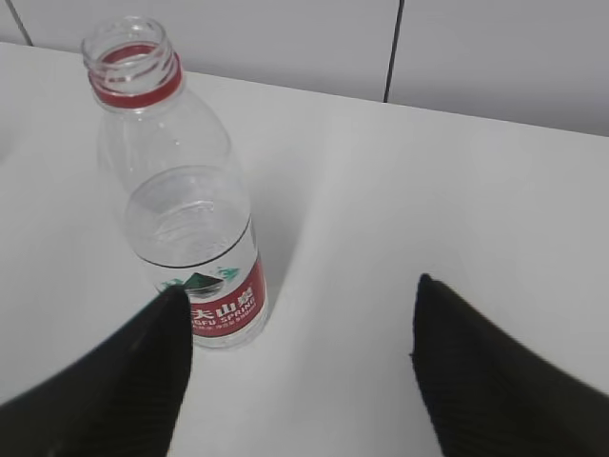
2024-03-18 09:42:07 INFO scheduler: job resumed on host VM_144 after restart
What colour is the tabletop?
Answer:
The tabletop is white or very pale grey.
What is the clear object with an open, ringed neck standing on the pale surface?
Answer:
It is a transparent plastic bottle without a cap.
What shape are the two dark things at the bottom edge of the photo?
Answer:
They are tapered, narrowing to blunt, rounded tips.
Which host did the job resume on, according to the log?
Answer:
VM_144
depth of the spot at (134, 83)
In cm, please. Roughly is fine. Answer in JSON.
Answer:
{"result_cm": 17}
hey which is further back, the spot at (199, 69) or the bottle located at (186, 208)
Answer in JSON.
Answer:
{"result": "spot at (199, 69)"}
